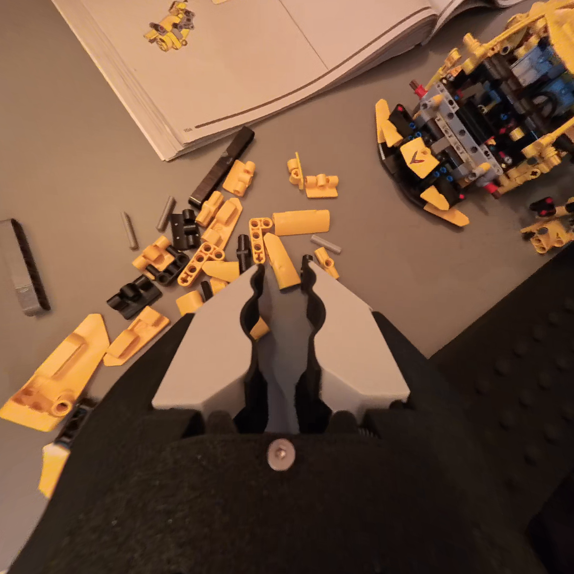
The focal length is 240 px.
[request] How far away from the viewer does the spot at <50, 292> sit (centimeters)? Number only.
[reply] 13.5
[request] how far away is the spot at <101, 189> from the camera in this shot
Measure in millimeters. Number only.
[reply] 149
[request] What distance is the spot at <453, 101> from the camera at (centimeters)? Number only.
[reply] 18.6
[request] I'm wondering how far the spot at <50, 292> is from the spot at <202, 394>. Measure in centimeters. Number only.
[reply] 13.3
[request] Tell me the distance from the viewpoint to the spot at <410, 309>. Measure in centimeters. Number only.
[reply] 18.0
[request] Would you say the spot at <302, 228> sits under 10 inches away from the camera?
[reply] yes
